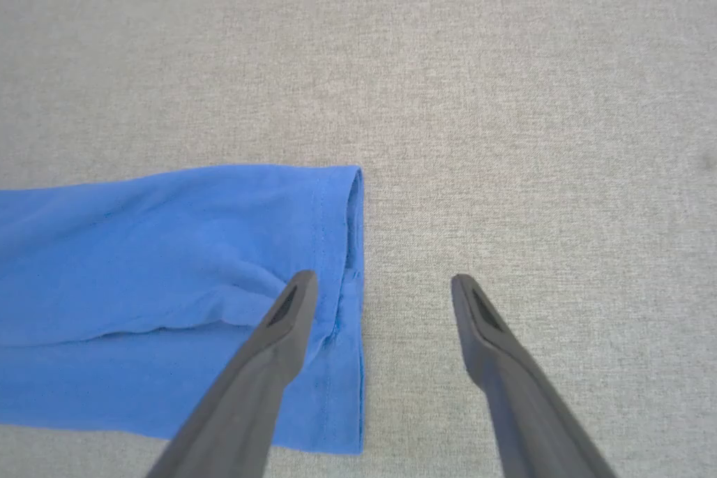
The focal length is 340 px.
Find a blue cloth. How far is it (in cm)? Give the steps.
Pixel: (106, 283)
Opposite edges: (144, 178), (144, 434)
Apparent size = 434 - 178 = 256 px
True size: about 13.9 cm
Depth = focal length * true size / apparent size = 340 * 13.9 / 256 = 18.5 cm
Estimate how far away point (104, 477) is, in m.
0.186
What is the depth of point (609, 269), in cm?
17.1
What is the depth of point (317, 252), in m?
0.171
